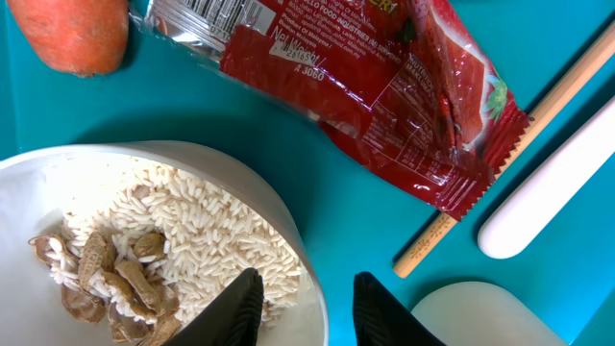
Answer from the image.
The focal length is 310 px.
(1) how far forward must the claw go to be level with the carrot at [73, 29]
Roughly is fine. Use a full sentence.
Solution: Along where the gripper points, the separation between its tips and the carrot at [73, 29] is 2 centimeters.
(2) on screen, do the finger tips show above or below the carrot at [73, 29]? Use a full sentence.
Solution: The finger tips appear below the carrot at [73, 29] in the 2D image.
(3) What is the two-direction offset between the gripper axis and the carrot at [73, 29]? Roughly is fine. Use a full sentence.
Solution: Aligning the claw with the carrot at [73, 29] in gripper coordinates takes 6 centimeters left and 7 centimeters up.
